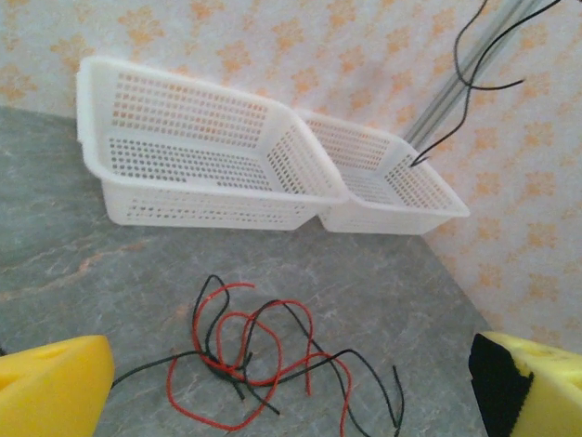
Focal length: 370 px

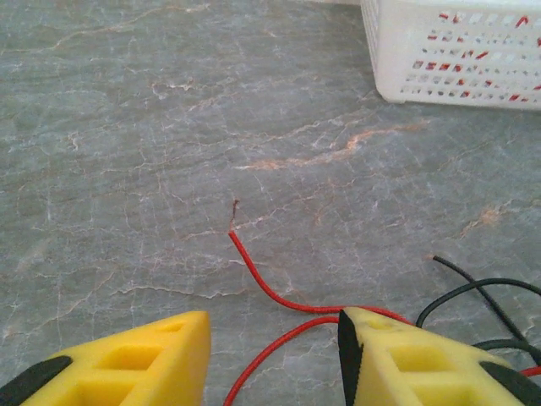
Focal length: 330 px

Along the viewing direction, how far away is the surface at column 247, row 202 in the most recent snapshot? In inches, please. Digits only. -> 9.2
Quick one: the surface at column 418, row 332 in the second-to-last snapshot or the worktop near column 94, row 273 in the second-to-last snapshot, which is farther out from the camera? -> surface at column 418, row 332 in the second-to-last snapshot
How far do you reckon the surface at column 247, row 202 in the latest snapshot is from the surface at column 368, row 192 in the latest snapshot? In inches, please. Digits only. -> 3.5
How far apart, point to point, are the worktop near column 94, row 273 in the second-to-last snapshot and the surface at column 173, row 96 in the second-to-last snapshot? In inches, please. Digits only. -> 12.2
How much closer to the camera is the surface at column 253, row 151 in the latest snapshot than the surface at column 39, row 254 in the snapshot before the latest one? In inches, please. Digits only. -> 4.1
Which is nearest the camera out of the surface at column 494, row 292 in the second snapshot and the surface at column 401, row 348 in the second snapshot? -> surface at column 401, row 348 in the second snapshot
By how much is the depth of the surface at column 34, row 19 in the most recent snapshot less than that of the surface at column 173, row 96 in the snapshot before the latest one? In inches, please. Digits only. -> 7.2
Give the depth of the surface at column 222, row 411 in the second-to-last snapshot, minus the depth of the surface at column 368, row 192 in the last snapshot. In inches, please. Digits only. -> 4.0
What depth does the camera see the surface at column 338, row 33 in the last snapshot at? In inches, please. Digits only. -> 15.4
